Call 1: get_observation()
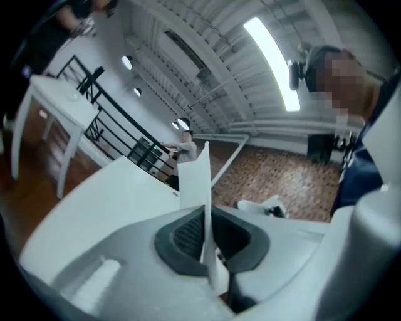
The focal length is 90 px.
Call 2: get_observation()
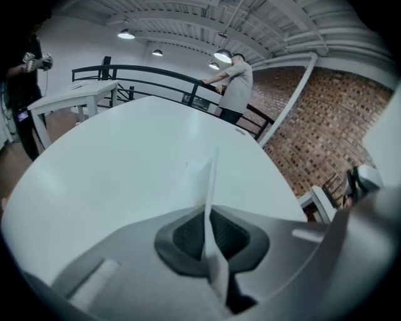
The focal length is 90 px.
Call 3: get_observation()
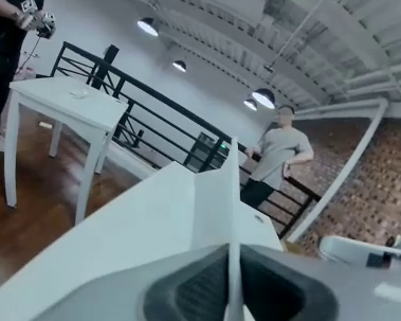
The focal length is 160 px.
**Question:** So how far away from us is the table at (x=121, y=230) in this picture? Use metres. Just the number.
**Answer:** 0.31

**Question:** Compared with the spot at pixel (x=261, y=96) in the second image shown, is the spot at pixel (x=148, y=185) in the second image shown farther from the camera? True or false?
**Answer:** False.

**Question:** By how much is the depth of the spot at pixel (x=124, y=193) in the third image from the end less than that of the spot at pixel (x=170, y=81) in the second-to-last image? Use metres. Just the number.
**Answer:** 3.71

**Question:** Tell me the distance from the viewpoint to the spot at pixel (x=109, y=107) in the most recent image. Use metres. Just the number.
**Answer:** 1.01

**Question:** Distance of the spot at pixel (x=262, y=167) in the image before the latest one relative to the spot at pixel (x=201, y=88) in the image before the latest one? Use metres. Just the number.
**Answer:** 6.04

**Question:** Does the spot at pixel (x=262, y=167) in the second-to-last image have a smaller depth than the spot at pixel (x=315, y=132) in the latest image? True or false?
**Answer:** True.

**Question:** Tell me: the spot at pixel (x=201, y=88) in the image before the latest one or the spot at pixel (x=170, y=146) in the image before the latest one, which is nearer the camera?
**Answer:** spot at pixel (x=170, y=146) in the image before the latest one

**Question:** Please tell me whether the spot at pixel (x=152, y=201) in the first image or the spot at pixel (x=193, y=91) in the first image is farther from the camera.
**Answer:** spot at pixel (x=193, y=91) in the first image

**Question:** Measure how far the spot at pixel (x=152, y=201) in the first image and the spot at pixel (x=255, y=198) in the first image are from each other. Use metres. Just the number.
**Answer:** 1.58

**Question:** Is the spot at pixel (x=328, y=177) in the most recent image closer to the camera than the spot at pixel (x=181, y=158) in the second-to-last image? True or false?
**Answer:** False.

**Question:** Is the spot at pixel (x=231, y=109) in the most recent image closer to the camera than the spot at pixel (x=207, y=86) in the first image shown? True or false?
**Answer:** False.

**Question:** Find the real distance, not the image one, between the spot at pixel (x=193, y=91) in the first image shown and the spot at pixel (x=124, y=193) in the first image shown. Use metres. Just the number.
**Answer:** 3.59

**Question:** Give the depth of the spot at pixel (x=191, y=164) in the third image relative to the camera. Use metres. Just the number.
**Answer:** 6.77

